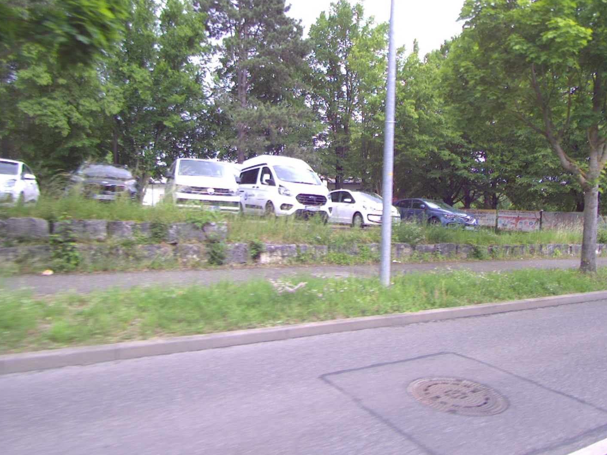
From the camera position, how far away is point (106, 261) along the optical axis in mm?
8686

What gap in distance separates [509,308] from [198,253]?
6.53 meters

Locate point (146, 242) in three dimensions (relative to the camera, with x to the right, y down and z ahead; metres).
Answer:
(-3.44, 0.31, 9.29)

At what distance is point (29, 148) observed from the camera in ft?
70.8

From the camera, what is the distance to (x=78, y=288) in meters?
6.52

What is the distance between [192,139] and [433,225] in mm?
20174

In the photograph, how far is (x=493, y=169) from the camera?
93.7 ft

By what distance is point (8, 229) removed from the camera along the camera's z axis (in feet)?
27.2

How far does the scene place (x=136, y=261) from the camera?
905 centimetres

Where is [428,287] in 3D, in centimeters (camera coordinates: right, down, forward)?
(234, 107, 786)

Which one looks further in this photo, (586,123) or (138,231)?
(586,123)

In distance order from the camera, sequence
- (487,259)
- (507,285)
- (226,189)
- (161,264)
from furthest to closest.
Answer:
(487,259), (226,189), (161,264), (507,285)

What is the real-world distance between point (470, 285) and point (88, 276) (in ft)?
23.4

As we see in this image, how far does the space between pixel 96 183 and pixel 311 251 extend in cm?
535

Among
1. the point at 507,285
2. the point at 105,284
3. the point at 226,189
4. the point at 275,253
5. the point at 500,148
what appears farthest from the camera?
the point at 500,148

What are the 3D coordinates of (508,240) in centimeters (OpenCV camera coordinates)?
(749, 47, 1538)

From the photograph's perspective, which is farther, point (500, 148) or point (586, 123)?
point (500, 148)

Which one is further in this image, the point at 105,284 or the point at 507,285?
the point at 507,285

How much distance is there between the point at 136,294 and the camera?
19.6 feet

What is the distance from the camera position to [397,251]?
12662 millimetres

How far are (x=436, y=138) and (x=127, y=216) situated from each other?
80.6 ft

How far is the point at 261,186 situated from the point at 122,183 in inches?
185

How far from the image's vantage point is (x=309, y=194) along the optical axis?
12.6 meters
